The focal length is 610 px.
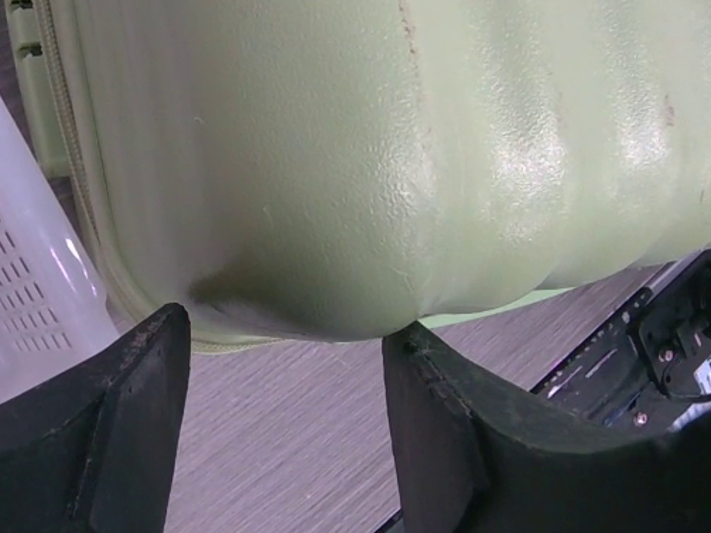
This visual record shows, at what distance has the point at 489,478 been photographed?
70 millimetres

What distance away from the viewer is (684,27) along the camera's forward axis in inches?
5.18

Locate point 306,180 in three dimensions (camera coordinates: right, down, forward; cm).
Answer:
(-0.8, -1.4, 9.8)

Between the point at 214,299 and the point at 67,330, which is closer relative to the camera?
the point at 214,299

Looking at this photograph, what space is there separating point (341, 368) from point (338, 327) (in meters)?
0.263

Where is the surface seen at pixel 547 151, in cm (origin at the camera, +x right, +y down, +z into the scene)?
(3.4, -2.0, 11.2)

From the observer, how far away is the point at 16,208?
191mm

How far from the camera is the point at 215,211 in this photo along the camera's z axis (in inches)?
4.29

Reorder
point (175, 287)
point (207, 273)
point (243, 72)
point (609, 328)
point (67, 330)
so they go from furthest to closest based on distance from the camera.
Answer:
1. point (609, 328)
2. point (67, 330)
3. point (175, 287)
4. point (207, 273)
5. point (243, 72)

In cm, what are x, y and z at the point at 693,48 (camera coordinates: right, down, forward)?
(7.0, -4.6, 13.2)

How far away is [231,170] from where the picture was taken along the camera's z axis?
0.103 meters

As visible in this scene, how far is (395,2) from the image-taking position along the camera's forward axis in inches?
3.79

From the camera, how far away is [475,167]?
0.342 feet

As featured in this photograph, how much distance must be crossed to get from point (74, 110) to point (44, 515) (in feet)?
0.495

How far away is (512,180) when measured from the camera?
4.26 inches

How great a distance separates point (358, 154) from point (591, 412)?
442 millimetres

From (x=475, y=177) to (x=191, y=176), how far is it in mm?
52

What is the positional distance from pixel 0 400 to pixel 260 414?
0.135 metres

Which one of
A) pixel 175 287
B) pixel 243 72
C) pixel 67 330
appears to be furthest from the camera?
pixel 67 330

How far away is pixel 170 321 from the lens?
0.126 meters

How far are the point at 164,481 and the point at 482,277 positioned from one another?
0.073 meters

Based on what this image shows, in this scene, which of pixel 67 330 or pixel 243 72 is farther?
pixel 67 330

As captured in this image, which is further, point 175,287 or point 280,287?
point 175,287
